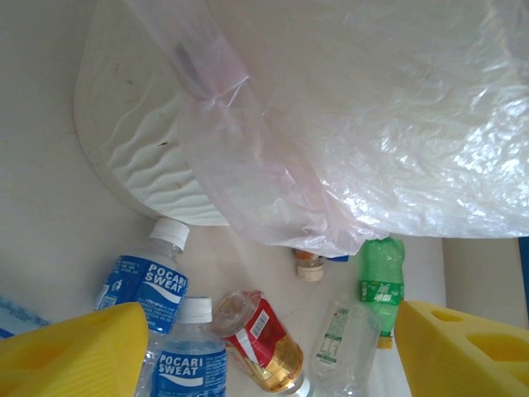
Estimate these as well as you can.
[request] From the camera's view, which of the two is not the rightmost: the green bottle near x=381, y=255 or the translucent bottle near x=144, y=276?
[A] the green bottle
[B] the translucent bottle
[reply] [B]
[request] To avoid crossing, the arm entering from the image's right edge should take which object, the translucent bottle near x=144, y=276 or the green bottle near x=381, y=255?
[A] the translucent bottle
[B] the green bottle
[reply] [B]
